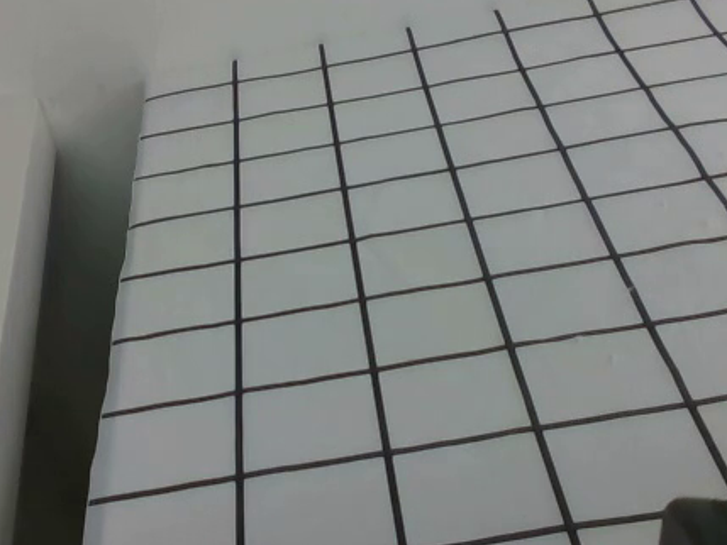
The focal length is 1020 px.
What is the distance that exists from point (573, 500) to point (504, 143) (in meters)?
0.210

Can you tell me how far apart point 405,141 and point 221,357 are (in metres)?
0.160

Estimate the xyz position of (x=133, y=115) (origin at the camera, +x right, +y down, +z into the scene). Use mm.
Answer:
(-137, -93, 610)

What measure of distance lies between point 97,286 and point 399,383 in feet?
1.087

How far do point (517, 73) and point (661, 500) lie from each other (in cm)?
27.7

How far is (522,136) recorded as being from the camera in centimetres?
47.8

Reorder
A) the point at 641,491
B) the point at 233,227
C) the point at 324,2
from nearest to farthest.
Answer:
the point at 641,491, the point at 233,227, the point at 324,2

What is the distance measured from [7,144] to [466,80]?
0.818 ft

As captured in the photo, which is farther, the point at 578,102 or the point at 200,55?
the point at 200,55

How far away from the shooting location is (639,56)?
20.40 inches

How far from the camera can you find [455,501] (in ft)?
1.032

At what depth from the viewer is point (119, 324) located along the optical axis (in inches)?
16.19

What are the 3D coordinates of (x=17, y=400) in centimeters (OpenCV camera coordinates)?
(-14.0, 5.2, 41.1)

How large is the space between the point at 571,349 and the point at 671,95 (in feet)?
0.588

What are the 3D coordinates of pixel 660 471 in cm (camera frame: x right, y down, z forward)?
(9.0, 6.1, 31.3)

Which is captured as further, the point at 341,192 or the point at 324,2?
the point at 324,2

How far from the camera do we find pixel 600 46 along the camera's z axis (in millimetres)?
534

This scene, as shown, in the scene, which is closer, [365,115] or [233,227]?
[233,227]

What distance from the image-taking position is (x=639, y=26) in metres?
0.543

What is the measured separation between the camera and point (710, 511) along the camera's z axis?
105 mm

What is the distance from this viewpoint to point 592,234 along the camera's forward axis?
1.351ft

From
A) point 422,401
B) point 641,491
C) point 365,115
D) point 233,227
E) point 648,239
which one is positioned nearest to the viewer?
point 641,491

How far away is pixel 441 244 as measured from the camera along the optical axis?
16.58 inches
